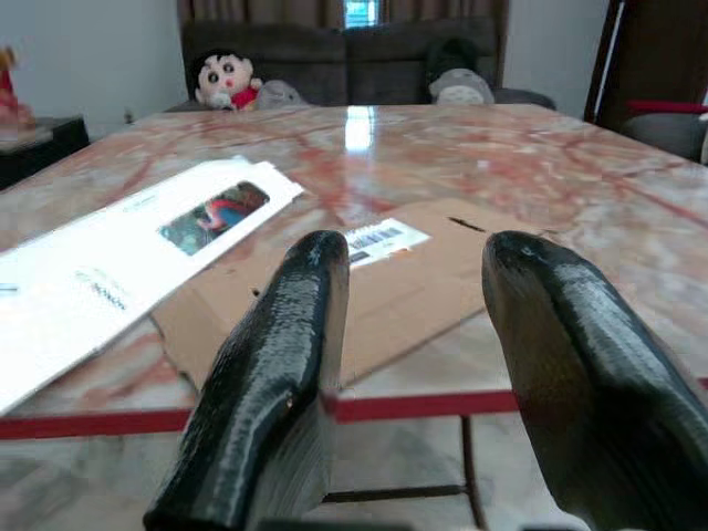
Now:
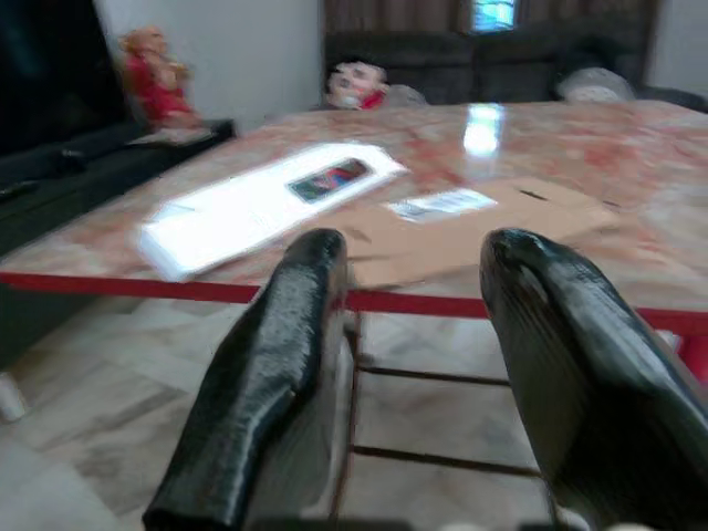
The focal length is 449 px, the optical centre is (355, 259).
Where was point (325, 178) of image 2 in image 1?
[208, 214]
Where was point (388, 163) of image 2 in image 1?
[287, 186]
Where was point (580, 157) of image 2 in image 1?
[488, 169]
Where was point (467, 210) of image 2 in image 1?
[397, 252]
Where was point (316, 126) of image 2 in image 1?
[185, 132]
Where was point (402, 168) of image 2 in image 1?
[301, 190]
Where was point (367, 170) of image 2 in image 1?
[262, 199]
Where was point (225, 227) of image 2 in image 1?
[64, 310]
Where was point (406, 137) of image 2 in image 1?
[296, 146]
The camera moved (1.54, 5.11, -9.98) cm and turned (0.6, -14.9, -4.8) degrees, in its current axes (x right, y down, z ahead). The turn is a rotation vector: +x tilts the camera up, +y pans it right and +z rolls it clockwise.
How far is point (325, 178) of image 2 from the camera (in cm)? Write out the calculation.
Match in image 1: (208, 214)
Lens distortion: small
Without the rotation = (208, 214) rotated by (-0.6, 14.9, 4.8) degrees = (333, 214)
Disparity in y = 214 − 178 = 36 px
Pixels from centre = 214 − 259 = -45 px
Depth = (focal length × move down − pixels from centre × move ahead) ÷ disparity = (449 × 5.11 − (-45) × (-9.98)) ÷ 36 = (2294.39 − 449.1) ÷ 36 = 1845.29 ÷ 36 = 51.3 cm
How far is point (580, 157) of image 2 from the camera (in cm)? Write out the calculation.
Match in image 1: (488, 169)
Lens distortion: small
Without the rotation = (488, 169) rotated by (-0.6, 14.9, 4.8) degrees = (637, 181)
Disparity in x = 637 − 580 = 57 px
Pixels from centre = 637 − 355 = 282 px
Depth = (focal length × move right − pixels from centre × move ahead) ÷ disparity = (449 × 1.54 − 282 × (-9.98)) ÷ 57 = (691.46 − (-2814.36)) ÷ 57 = 3505.82 ÷ 57 = 61.5 cm
